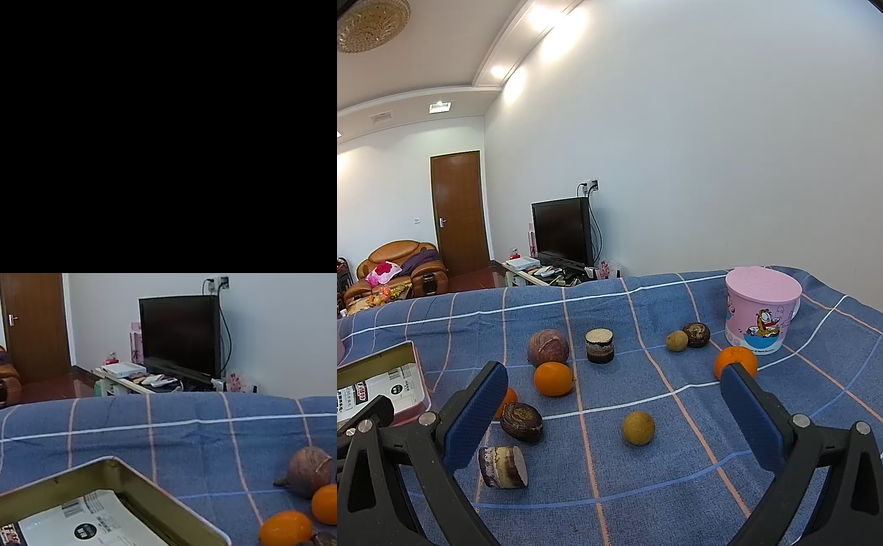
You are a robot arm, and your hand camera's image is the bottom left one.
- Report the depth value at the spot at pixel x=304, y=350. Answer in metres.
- 1.28 metres
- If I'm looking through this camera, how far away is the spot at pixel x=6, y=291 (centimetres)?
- 354 centimetres
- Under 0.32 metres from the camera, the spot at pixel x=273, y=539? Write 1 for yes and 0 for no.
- 1
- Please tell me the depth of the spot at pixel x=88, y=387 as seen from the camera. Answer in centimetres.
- 363 centimetres
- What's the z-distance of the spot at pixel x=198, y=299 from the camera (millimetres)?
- 1581 millimetres
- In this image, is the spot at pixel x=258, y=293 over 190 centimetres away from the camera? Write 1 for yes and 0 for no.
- 0
